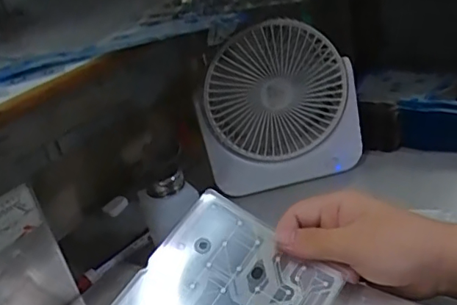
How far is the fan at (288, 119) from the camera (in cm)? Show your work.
Endpoints: (257, 24), (296, 183)
Physical size ≈ 19.5 cm
Size in the image = sqrt((296 - 257)^2 + (183 - 24)^2) = 164 px
Focal length ≈ 510 px
Depth = focal length * physical size / size in the image = 510 * 19.5 / 164 = 60.6 cm
